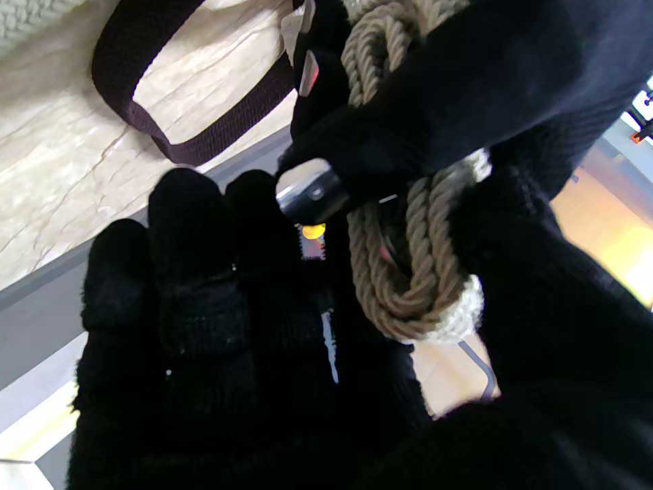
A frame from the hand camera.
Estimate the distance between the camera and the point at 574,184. Roughly 757 millimetres from the viewpoint.
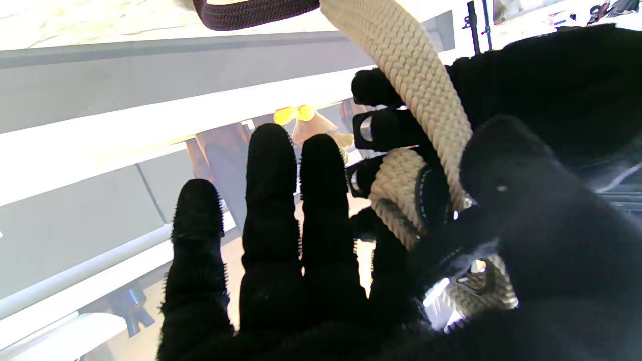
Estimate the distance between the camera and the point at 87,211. Roughly 311 millimetres from the viewpoint.
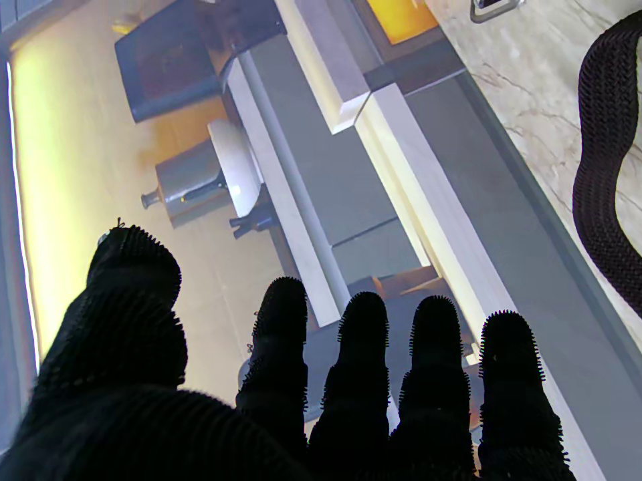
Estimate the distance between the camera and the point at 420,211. Roughly 414 millimetres from the viewpoint.
